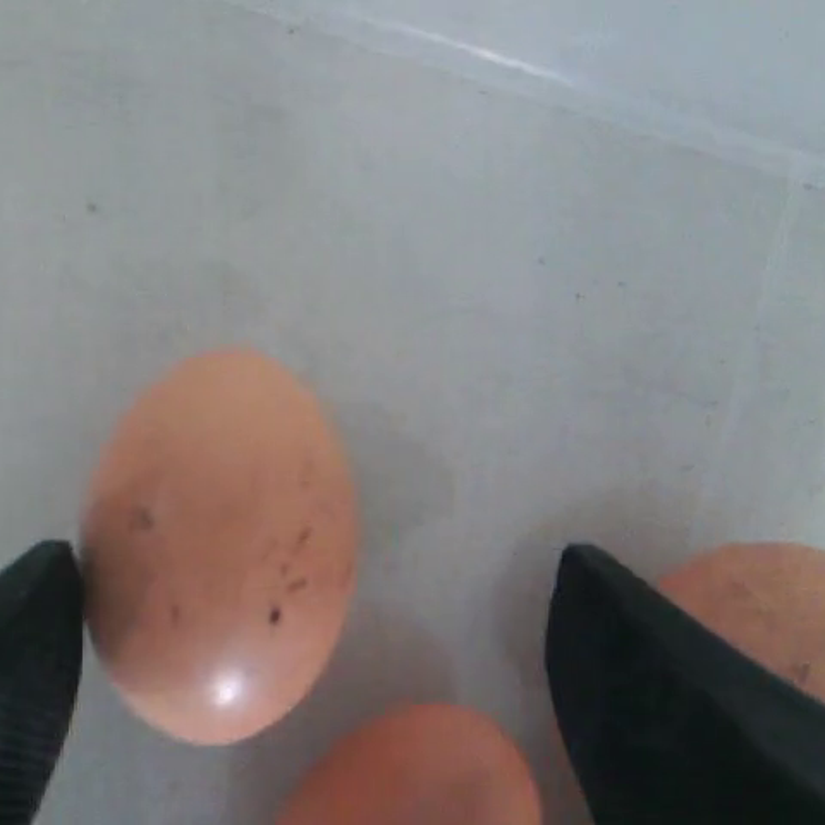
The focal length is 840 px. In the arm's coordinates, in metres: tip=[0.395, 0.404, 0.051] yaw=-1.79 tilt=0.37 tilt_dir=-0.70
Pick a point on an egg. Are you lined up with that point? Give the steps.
Egg: at (217, 542)
Spot straight below the gripper: (319, 595)
Error right in the picture ≈ -0.014 m
Error up in the picture ≈ 0.009 m
Picture right, in the arm's axes = (cos(yaw), sin(yaw)) = (cos(-1.79), sin(-1.79)) = (-0.217, -0.976)
Picture up, in the arm's axes = (-sin(yaw), cos(yaw)) = (0.976, -0.217)
Move = error right × picture right + error up × picture up = -0.014 × (-0.217, -0.976) + 0.009 × (0.976, -0.217) = (0.012, 0.012) m
Target = tip + move = (0.395, 0.404) + (0.012, 0.012) = (0.407, 0.416) m
Length of the move = √(0.012² + 0.012²) = 0.017 m
Lined up (within 0.02 m)? 0.017 < 0.02, so yes
